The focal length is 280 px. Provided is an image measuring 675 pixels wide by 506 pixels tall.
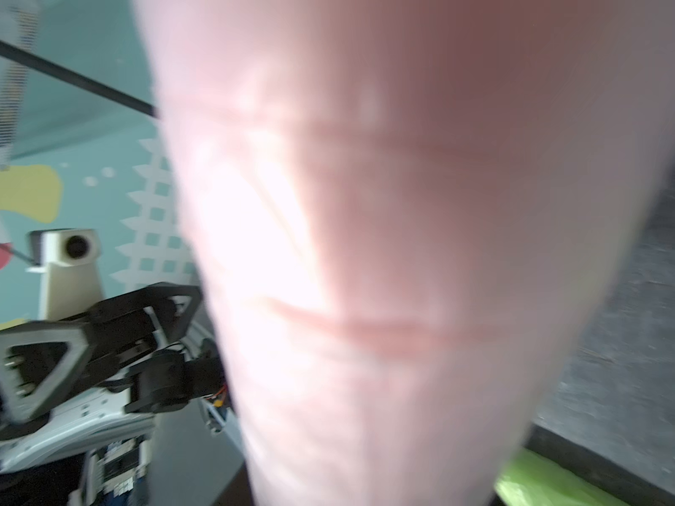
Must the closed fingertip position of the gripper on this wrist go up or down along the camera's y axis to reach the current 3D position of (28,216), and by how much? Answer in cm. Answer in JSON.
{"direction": "up", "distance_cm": 11.5}

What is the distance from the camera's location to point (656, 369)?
0.629ft

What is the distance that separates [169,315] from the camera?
1.144ft

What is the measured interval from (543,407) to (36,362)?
41.3 cm

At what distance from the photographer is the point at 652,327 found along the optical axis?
0.195 m

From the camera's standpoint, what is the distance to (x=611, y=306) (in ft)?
0.694

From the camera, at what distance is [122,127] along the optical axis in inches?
26.38

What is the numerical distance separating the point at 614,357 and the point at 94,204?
0.888 m

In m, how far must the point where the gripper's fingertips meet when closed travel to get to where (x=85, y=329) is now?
0.257

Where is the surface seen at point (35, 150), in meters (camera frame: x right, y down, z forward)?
(-0.586, -0.187, 0.585)

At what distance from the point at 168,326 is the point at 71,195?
19.48 inches

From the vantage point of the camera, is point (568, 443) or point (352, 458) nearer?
point (352, 458)

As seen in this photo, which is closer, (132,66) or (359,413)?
(359,413)

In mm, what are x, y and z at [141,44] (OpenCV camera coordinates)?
(-450, -450, 671)

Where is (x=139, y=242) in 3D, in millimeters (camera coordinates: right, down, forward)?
(-480, -26, 725)

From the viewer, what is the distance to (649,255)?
0.655ft

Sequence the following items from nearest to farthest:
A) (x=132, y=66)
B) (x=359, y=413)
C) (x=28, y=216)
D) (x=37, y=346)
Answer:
1. (x=359, y=413)
2. (x=37, y=346)
3. (x=28, y=216)
4. (x=132, y=66)

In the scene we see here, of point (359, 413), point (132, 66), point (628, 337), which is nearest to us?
point (359, 413)

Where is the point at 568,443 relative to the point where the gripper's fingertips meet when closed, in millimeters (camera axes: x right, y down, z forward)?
(180, 95, 124)

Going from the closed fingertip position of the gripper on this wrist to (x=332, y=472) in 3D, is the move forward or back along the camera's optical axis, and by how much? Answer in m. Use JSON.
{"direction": "back", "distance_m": 0.031}

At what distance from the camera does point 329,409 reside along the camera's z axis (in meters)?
0.083

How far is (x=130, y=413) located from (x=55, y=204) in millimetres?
435

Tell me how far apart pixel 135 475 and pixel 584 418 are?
0.996 meters

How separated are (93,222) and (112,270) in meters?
0.109

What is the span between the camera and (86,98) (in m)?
0.622

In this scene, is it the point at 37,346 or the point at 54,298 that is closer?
the point at 37,346

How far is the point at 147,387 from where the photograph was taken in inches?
18.54
